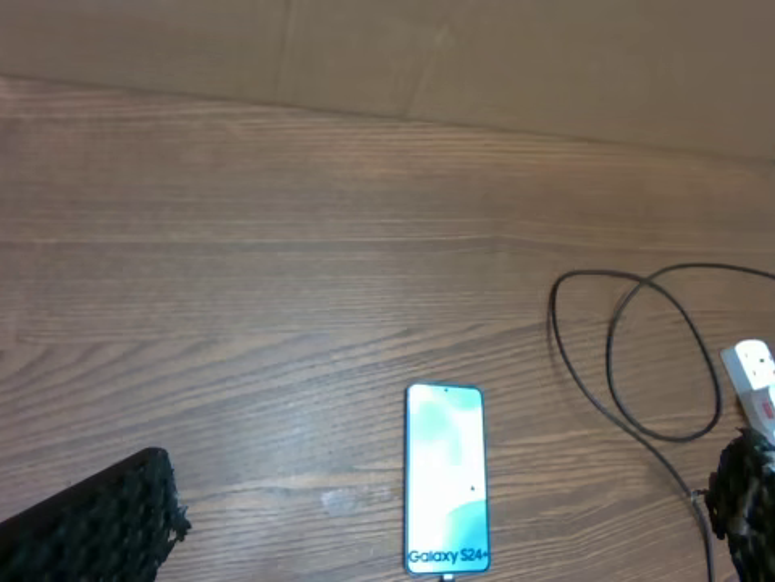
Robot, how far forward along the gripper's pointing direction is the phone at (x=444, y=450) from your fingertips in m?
0.286 m.
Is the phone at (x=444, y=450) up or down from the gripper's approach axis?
Down.
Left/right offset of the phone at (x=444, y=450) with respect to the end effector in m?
Right by 0.009 m.
